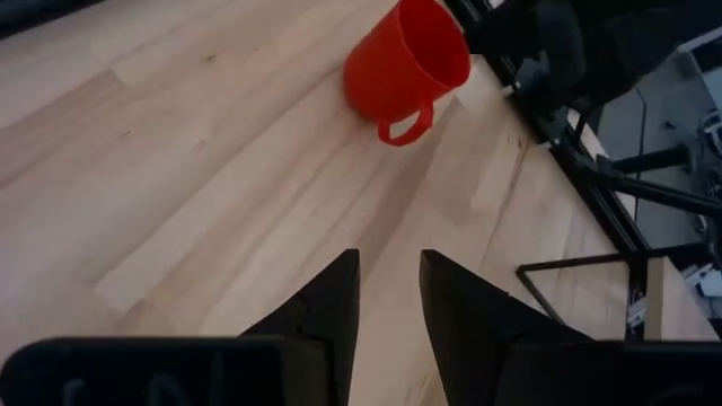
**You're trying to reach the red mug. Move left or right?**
right

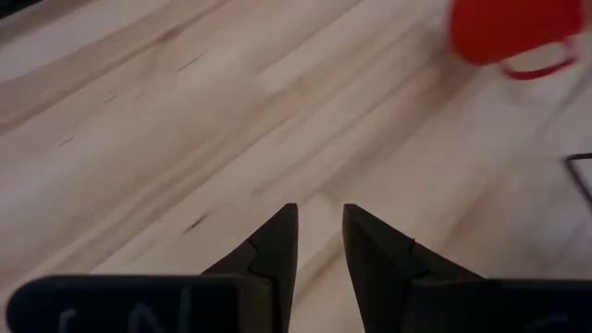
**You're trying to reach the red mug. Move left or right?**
right

